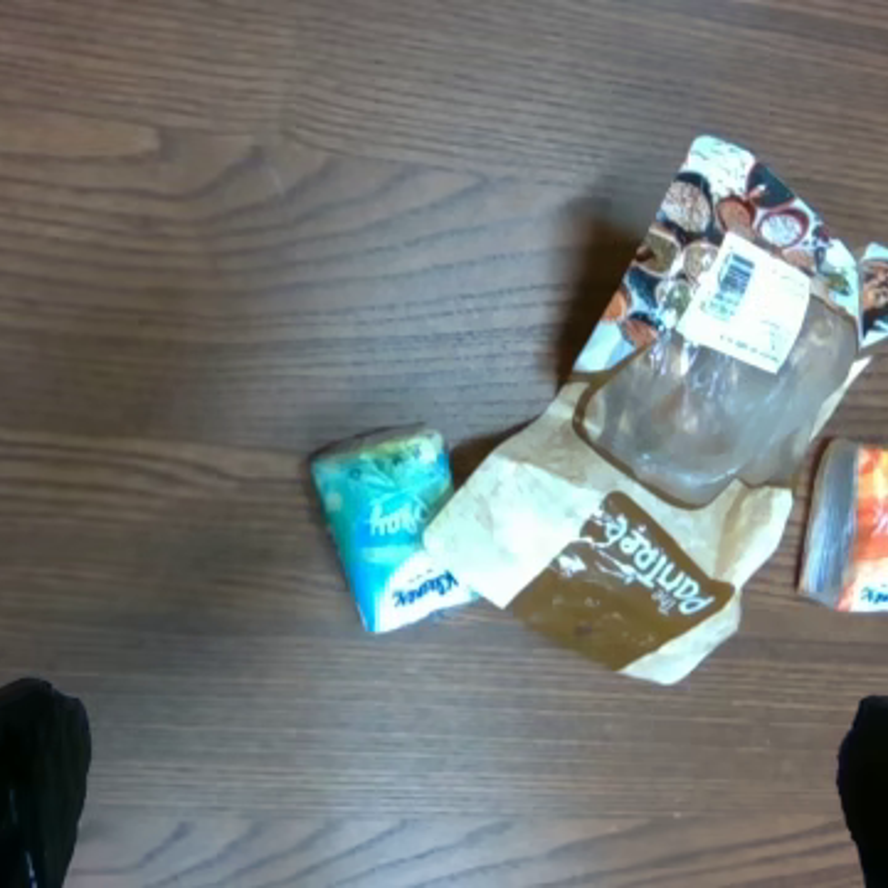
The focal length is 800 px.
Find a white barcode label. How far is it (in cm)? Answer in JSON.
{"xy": [741, 319], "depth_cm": 29.6}
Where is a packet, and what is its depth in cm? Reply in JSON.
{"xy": [381, 472], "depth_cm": 31.0}
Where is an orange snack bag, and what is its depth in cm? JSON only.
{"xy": [879, 504], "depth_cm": 34.9}
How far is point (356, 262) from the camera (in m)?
0.329
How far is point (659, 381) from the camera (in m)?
0.310
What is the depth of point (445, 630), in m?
0.352
